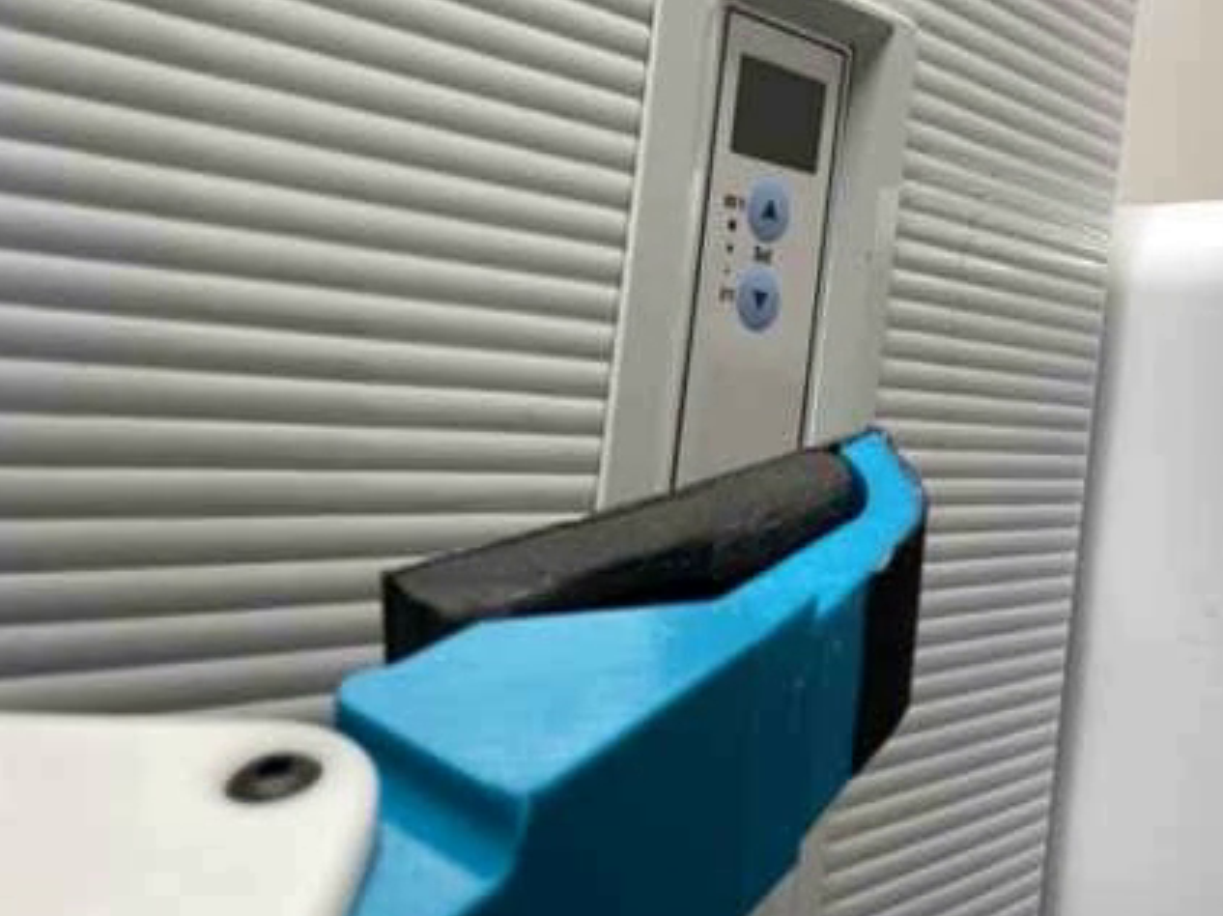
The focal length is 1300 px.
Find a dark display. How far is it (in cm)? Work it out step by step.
Position in the image: (781, 100)
Opposite edges: (773, 159), (784, 67)
Apparent span = √((784 - 773)² + (159 - 67)²) = 93 px
Real span ≈ 1.9 cm
Distance from the camera = focal length × real span / apparent span = 1300 × 1.9 / 93 = 26.6 cm
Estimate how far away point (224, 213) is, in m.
0.185
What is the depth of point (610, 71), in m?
0.228
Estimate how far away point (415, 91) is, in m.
0.203
